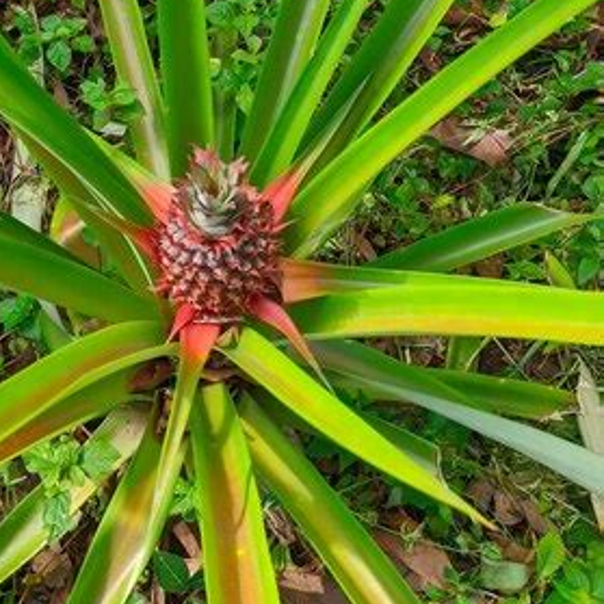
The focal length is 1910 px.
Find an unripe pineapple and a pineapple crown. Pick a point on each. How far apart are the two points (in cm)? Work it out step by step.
Unripe pineapple: pixel (217, 241), depth ≈ 124.1 cm
Pineapple crown: pixel (215, 193), depth ≈ 122.2 cm
Difference across the image ≈ 3.2 cm
Depth difference = 124.1 - 122.2 = 1.9 cm
Straight-line distance = sqrt(difference across the image^2 + depth difference^2) = sqrt(3.2^2 + 1.9^2) = 3.7 cm
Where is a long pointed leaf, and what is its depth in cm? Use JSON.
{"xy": [338, 33], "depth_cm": 124.9}
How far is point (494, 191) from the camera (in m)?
1.661
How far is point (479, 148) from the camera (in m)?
1.659
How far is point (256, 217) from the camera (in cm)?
125.5
